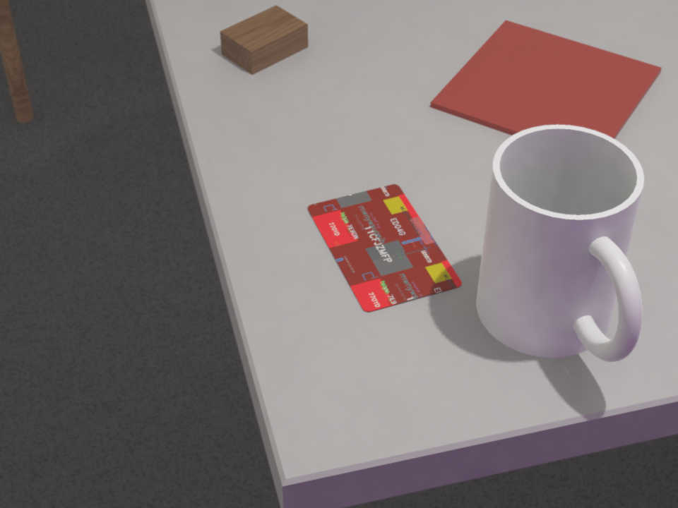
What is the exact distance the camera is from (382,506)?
1.371 metres

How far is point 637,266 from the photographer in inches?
23.48

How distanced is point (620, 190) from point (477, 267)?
0.092m

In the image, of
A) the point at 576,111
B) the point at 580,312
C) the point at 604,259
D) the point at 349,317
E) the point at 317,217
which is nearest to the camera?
the point at 604,259

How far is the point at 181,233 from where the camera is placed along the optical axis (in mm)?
1719

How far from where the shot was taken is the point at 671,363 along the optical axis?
21.59 inches

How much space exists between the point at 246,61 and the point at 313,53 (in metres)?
0.046

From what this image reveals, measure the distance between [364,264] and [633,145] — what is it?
18.6 cm

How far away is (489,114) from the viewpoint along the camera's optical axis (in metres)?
0.684

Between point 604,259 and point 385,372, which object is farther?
point 385,372

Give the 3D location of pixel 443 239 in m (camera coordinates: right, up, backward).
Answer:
(0.055, 0.008, -0.611)

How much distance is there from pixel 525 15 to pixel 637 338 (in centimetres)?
33.8

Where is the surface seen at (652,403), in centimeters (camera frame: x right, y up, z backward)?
(14.4, -6.9, -53.2)

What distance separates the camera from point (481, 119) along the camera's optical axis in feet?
2.234

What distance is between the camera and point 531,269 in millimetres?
516

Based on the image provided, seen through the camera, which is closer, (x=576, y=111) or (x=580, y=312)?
(x=580, y=312)

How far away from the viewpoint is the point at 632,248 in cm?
60.6

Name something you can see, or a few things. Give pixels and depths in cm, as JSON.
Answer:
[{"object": "mug", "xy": [558, 254], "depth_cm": 50.5}, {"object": "tile", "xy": [545, 84], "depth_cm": 70.7}]
